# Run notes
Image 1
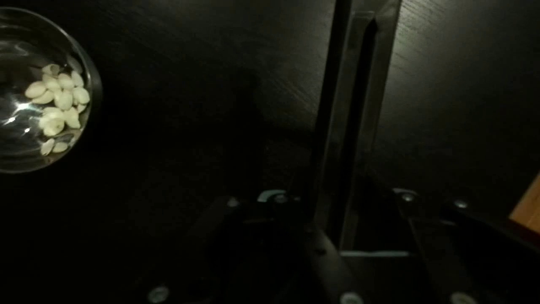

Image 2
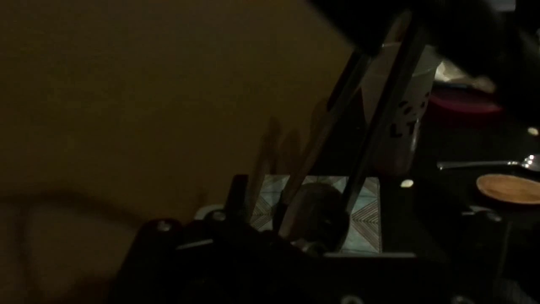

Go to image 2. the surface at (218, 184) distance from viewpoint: 38.5 cm
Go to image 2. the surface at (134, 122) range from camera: 27.3 cm
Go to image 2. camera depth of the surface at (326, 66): 53.1 cm
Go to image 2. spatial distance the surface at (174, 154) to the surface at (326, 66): 32.5 cm
